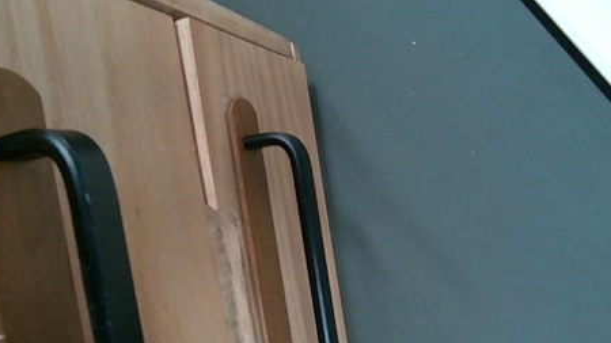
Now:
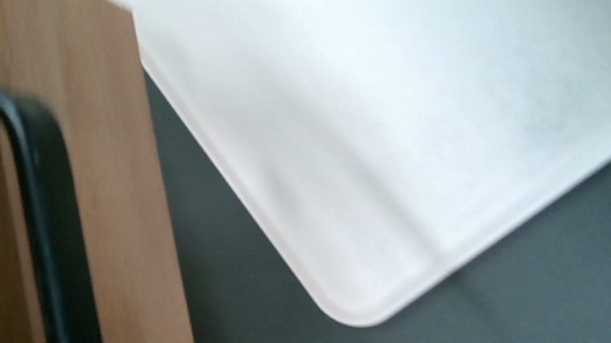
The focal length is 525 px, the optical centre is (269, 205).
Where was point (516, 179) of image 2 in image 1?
out of view
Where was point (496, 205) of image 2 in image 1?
out of view
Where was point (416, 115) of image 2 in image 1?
out of view
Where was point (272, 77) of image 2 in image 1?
out of view
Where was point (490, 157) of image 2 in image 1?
out of view
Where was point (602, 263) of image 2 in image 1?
out of view
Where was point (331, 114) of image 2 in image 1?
out of view
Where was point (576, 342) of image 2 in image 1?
out of view
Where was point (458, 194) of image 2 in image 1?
out of view
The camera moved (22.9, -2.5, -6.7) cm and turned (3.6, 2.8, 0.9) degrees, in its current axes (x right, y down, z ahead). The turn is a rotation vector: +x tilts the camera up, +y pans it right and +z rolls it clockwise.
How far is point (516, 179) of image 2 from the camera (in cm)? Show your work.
Same point in image 1: out of view, so can't triangulate
Estimated depth ≈ 32.0 cm
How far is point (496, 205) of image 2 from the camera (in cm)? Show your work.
Same point in image 1: out of view, so can't triangulate
Estimated depth ≈ 32.4 cm
